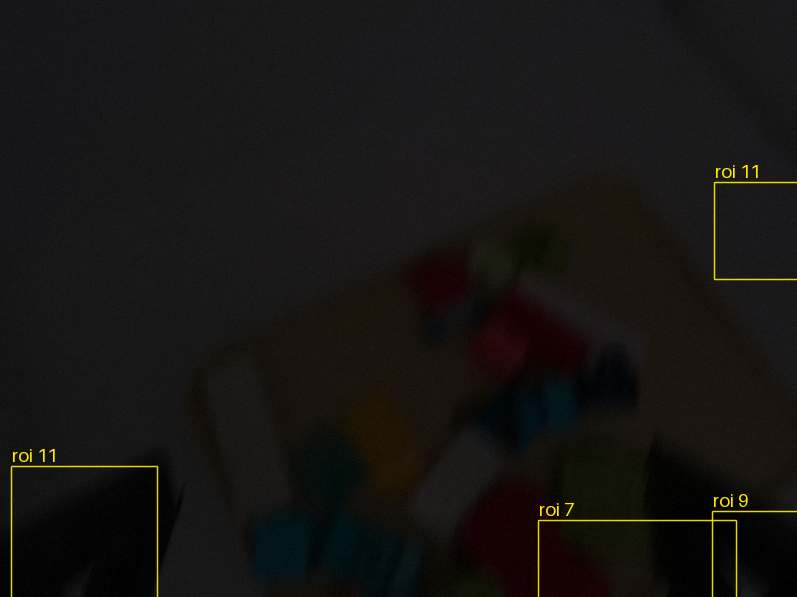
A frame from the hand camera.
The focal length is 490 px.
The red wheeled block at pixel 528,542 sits 22.9 centimetres from the gripper's fingertips.
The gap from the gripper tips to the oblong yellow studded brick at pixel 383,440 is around 21.2 centimetres.
